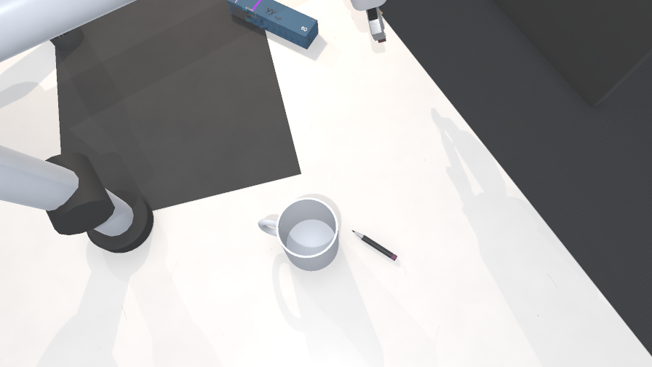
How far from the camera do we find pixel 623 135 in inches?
69.83

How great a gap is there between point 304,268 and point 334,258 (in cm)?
5.4

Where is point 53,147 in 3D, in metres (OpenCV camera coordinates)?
(-0.500, -0.066, 0.846)

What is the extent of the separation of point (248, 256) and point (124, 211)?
0.208m

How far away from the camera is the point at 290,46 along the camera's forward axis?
90.5 cm

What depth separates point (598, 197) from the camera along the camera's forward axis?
1.692 meters

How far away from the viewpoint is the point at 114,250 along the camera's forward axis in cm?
75.1

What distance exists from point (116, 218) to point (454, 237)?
0.538 metres

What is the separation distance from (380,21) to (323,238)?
13.83 inches

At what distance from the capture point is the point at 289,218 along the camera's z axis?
0.721m

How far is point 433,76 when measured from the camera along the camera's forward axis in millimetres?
1893

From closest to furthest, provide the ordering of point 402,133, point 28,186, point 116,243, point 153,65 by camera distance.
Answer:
point 28,186
point 116,243
point 402,133
point 153,65

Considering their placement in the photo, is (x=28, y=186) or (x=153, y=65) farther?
(x=153, y=65)

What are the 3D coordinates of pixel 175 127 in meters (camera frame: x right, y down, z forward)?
(-0.277, -0.103, 0.850)

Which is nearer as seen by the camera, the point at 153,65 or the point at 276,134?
the point at 276,134

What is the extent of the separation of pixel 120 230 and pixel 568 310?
2.355ft

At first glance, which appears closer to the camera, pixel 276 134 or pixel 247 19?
pixel 276 134

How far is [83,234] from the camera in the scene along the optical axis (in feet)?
2.579

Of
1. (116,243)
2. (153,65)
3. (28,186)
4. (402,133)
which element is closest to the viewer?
(28,186)

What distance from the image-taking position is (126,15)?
3.094 feet

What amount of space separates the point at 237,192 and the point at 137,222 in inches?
6.67

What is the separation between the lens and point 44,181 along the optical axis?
552 mm

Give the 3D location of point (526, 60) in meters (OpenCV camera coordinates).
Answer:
(0.829, -0.507, 1.903)
